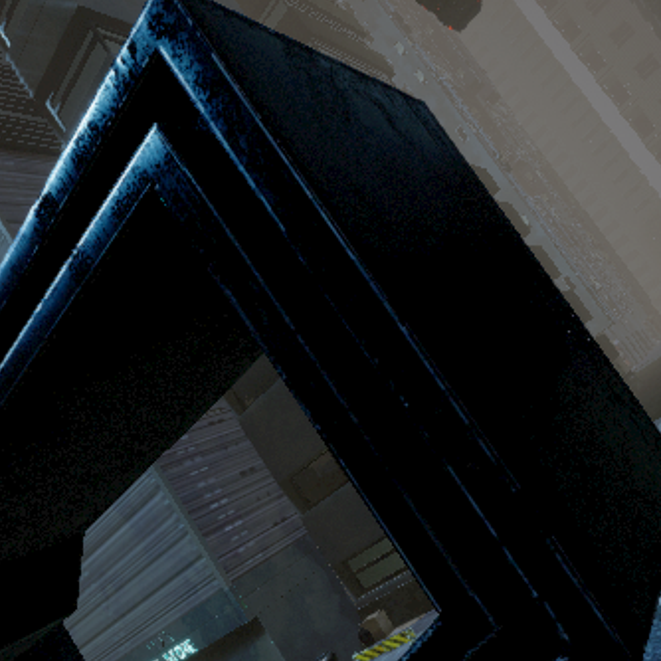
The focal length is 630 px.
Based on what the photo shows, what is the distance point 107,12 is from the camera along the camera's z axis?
18383 millimetres

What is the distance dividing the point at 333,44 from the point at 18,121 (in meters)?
20.7

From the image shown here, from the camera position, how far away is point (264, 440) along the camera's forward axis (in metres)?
15.8

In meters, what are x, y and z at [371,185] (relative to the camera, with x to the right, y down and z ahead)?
(0.09, -0.29, 1.36)

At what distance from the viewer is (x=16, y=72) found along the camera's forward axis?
63.1 ft

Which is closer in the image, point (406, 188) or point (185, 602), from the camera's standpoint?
point (406, 188)

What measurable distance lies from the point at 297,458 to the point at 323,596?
133 inches

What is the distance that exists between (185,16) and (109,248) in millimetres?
470

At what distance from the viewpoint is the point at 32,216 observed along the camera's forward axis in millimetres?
1551

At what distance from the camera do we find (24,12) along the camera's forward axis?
18.7 meters

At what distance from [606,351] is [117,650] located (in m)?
27.1

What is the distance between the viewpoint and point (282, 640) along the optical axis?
12.8 meters

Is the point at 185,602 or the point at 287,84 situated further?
the point at 185,602

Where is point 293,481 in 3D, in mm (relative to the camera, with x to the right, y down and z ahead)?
(-926, 3998, 16097)

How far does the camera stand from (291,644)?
12923mm

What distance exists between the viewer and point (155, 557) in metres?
14.0

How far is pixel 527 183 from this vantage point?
75109mm

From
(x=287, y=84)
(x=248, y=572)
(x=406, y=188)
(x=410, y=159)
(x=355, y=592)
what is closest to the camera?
(x=287, y=84)

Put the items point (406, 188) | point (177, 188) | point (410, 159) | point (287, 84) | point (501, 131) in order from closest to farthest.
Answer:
point (177, 188) → point (287, 84) → point (406, 188) → point (410, 159) → point (501, 131)

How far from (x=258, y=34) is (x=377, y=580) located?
50.0ft

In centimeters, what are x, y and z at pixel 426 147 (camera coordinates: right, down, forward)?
(27, -49, 186)

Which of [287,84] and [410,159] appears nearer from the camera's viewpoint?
[287,84]

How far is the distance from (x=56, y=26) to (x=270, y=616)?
1571cm
